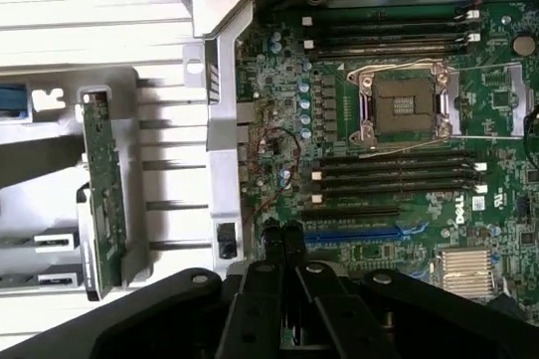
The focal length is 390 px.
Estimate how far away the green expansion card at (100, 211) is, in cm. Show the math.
Physical size ≈ 16.3 cm
Edge pixels: (89, 92), (108, 291)
Size in pixels = √((108 − 89)² + (291 − 92)²) = 200 px
Depth = focal length × physical size ÷ size in pixels = 390 × 16.3 ÷ 200 = 31.8 cm
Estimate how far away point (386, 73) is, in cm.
35.8
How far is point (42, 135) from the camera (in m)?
0.368
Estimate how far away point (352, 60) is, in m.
0.358
